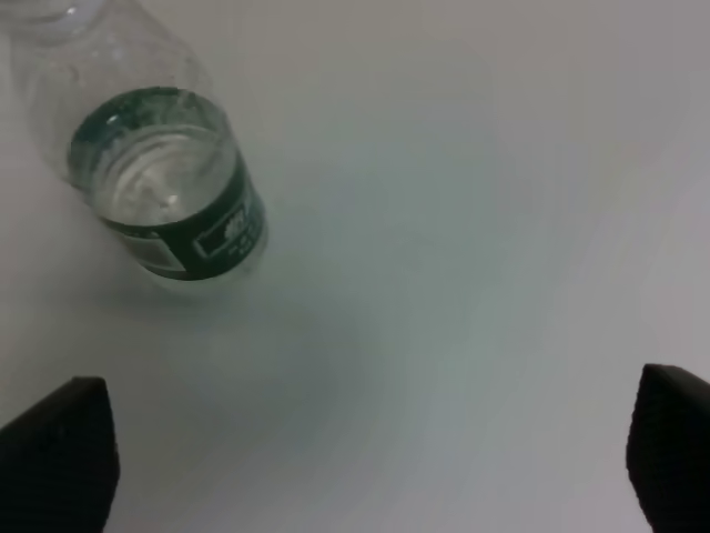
Q: Estimate the real-world distance between the point at 222,456 and the point at 642,33. Answer in cm.
A: 28.7 centimeters
Q: Estimate the real-world distance between the point at 338,239 and the point at 546,225. Answer in cm.
A: 9.1 centimeters
Q: Estimate the real-world distance between the point at 427,338 and the point at 474,489. Answer in cm.
A: 6.0 centimeters
Q: Estimate the camera's range to the point at 614,22. Answer in cm.
A: 34.5 centimeters
Q: What's the camera depth reading for the point at 427,338? Answer in cm.
A: 27.1 centimeters
